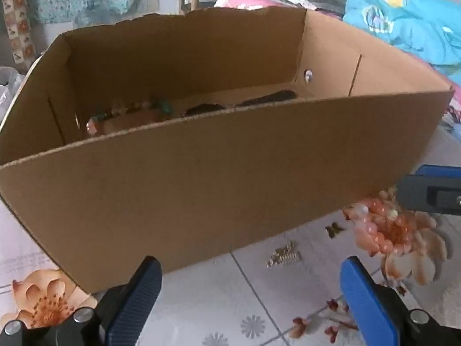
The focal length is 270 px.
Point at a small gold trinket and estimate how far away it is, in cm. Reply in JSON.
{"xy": [282, 255], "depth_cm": 18.4}
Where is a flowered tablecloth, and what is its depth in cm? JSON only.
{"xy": [212, 340], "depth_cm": 14.0}
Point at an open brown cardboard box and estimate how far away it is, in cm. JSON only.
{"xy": [204, 177], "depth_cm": 11.3}
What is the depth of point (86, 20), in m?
1.298
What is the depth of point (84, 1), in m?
1.290
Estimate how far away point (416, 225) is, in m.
0.211
